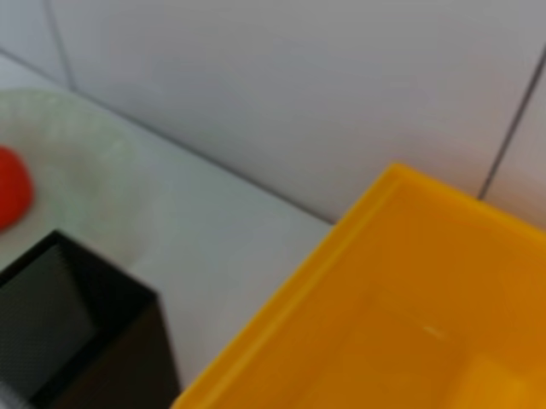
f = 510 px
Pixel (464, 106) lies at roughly 12 inches from the camera.
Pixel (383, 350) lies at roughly 14 inches from the camera.
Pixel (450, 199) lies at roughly 11 inches from the camera.
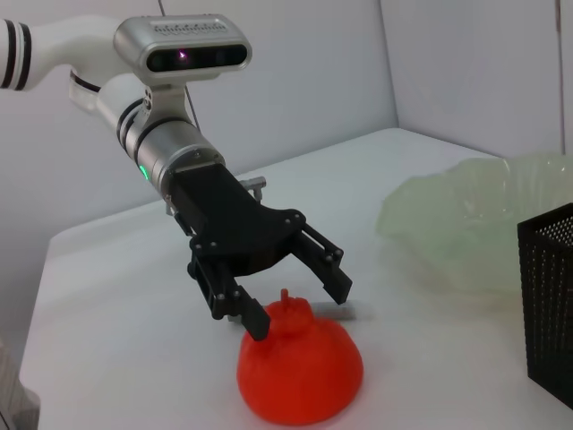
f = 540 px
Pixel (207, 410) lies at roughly 15 inches from the camera.
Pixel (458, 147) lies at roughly 32 inches from the camera.
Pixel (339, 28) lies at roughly 35 inches from the camera.
